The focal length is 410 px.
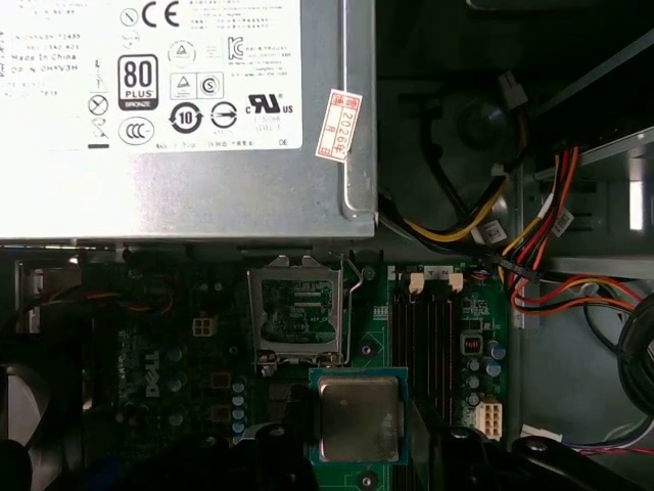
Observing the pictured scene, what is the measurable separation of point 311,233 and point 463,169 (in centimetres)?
18.1

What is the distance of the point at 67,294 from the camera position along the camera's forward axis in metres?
0.20

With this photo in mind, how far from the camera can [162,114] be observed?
87 mm

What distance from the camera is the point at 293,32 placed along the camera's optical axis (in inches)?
3.43

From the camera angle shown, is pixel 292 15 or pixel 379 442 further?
pixel 379 442

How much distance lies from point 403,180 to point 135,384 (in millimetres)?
194

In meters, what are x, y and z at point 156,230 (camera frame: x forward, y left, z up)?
(0.087, 0.037, 0.004)

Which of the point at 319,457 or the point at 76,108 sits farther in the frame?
the point at 319,457

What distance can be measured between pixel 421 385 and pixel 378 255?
77 millimetres

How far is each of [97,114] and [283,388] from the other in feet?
0.58

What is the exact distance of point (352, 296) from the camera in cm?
22.8

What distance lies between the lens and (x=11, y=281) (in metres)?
0.18

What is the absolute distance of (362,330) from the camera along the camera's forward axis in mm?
230

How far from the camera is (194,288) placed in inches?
8.98

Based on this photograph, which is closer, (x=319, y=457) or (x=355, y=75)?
(x=355, y=75)

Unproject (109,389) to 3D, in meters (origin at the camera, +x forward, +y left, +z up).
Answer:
(0.227, 0.123, -0.078)

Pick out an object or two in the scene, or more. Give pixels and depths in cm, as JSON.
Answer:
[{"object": "grey power-supply box", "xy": [185, 112], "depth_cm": 8.7}, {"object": "open metal cpu socket", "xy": [297, 312], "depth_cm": 22.9}]

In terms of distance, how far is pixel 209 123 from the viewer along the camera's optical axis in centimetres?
8.7
